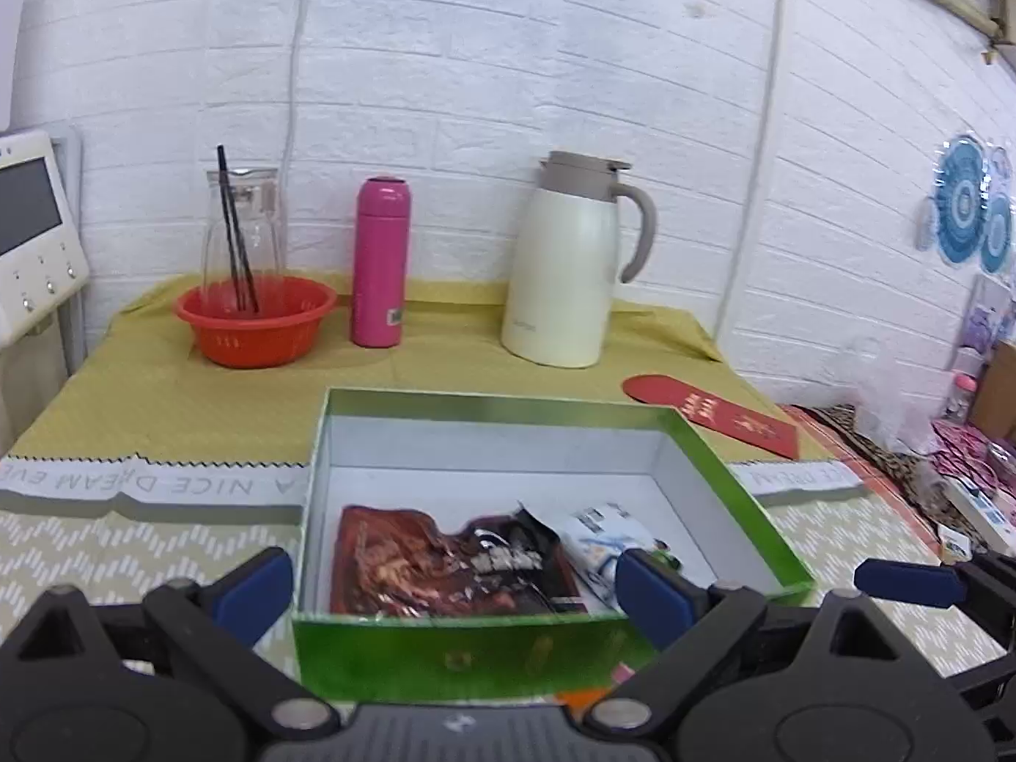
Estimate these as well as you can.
**If a crop box centered on the red envelope were slid until it was centered on the dark red snack packet at (x=440, y=565), would it slide left or right?**
Left

**Suppose the camera were aimed squarely at the red envelope. Which way, left or right, should it pan to center the pink bottle at (x=380, y=262)?**
Left

**Does the red envelope fail to be nearer the camera than the white snack packet at (x=602, y=532)?**
Yes

**If the picture were reflected across its vertical centre line, is the white snack packet at (x=602, y=532) then to the left or right of the dark red snack packet at (x=440, y=565)?**
Left

**Moving rightward in the image from the pink bottle at (x=380, y=262), is the gripper heading away from or toward the white snack packet at (x=602, y=532)?**
Toward

**Suppose the image is mirrored so that its left and right trade places. Is the red basket at (x=257, y=328) then on the left or right side?**
Right

